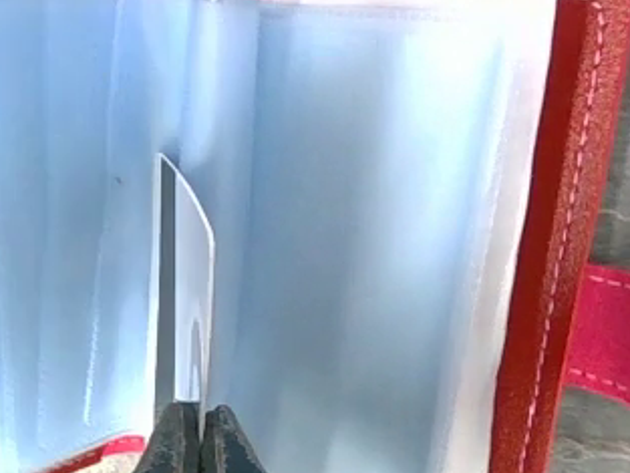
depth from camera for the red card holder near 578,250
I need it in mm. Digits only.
131
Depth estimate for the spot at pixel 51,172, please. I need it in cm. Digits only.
14.9
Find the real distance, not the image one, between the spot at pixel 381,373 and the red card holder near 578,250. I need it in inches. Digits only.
1.6
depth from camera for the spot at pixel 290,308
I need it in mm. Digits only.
155
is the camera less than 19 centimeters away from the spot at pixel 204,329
yes
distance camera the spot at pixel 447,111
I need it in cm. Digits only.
13.4
